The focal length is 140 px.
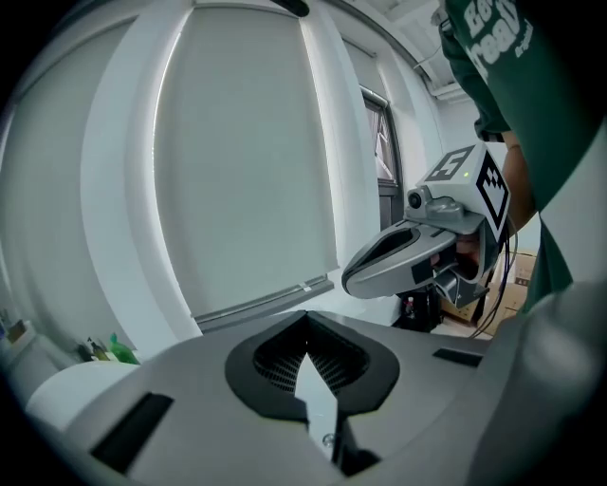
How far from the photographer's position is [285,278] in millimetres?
632

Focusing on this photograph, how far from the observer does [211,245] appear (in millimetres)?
480

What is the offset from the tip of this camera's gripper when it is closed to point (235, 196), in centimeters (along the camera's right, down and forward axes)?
(-26.5, -23.0, 38.3)

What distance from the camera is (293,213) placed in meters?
0.60

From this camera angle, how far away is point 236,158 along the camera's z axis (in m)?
0.47

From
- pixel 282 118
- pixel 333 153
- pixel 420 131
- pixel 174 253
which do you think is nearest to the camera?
pixel 174 253

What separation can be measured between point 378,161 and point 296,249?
118.1cm

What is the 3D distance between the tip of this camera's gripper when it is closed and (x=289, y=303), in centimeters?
70.9

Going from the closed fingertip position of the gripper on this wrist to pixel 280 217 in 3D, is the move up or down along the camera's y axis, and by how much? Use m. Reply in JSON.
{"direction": "up", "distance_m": 0.158}

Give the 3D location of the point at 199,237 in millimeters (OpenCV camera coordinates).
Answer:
(-384, -20, 459)

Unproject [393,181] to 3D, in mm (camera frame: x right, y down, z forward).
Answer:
(737, -513, 1036)

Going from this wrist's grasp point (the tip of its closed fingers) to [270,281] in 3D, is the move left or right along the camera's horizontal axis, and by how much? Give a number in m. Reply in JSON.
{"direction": "left", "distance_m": 0.154}

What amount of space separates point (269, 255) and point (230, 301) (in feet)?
0.83

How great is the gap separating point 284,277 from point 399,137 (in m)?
1.43

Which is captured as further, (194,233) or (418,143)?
(418,143)

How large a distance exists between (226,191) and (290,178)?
26.3 cm

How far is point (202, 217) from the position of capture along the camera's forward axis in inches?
17.85

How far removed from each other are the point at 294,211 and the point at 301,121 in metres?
0.42

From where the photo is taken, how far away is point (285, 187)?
570mm

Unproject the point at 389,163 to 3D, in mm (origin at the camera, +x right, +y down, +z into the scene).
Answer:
(748, -703, 1070)

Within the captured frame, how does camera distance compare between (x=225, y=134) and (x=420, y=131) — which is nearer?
(x=225, y=134)

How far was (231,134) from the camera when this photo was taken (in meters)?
0.44

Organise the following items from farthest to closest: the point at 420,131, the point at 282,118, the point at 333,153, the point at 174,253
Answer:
the point at 420,131, the point at 333,153, the point at 282,118, the point at 174,253

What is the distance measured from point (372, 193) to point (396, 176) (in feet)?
2.73

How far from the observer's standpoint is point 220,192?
18.37 inches

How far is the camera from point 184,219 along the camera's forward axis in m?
0.42

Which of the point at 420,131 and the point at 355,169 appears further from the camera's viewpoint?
the point at 420,131
